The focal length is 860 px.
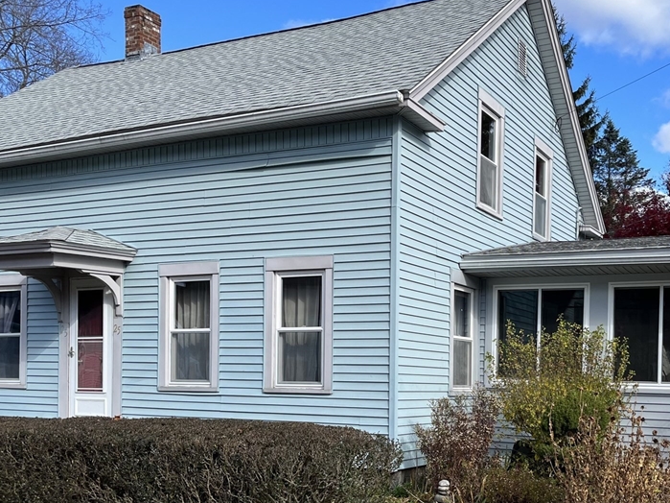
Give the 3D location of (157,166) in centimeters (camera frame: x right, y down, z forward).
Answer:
(-252, -121, 1227)

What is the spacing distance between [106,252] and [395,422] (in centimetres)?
469

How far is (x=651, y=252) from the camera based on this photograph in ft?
36.1

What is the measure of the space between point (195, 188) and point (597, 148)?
46270mm

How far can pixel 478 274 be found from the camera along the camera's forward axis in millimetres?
12643

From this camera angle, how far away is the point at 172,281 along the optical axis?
1213cm

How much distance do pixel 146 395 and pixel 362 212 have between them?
13.6 feet

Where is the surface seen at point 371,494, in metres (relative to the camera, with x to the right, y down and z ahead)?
(0.33, 2.18, 7.66)

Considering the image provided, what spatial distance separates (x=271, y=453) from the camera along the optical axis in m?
6.85

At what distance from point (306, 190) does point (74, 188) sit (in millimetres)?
4011

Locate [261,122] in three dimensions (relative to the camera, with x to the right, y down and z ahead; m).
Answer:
(-0.94, -1.64, 11.04)

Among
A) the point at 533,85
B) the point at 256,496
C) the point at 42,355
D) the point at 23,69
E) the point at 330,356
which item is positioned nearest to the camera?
the point at 256,496

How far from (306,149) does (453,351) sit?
11.9ft

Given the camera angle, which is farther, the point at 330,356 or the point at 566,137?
the point at 566,137

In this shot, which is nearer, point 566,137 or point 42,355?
point 42,355

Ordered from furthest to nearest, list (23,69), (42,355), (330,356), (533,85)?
(23,69)
(533,85)
(42,355)
(330,356)

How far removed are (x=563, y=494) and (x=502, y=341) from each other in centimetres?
453

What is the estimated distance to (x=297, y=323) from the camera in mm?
11249

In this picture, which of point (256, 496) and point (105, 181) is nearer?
point (256, 496)

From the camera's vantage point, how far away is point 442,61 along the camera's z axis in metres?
11.4

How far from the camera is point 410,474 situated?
10917mm

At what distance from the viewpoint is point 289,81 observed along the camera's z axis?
12.4 meters

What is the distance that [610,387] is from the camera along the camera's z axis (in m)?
10.7
